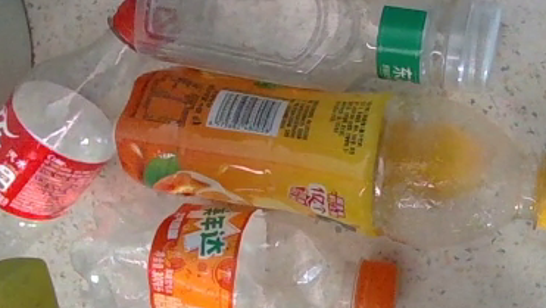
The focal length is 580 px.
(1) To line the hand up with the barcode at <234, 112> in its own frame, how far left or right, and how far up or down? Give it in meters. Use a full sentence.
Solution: The sideways and vertical offset from the gripper's axis to the barcode at <234, 112> is 0.042 m to the left and 0.055 m down.
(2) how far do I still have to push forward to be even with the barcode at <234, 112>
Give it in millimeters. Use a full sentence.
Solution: Counting only the direction the gripper points, the barcode at <234, 112> is ahead of the jaw tips by 149 mm.
